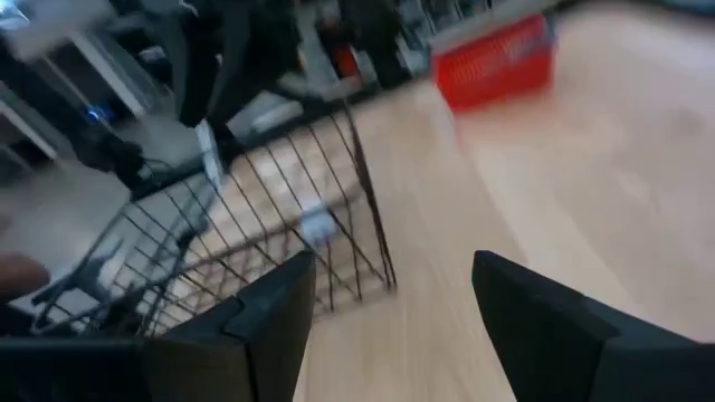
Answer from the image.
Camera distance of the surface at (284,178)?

58.2 cm.

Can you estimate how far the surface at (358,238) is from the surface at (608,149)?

Around 25.6 cm, point to point.

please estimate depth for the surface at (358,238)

The surface at (358,238) sits about 39.2 cm away.

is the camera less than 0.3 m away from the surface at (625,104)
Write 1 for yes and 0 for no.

0

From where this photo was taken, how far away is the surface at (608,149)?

Somewhere near 33.2 cm.

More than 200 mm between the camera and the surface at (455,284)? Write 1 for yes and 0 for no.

1

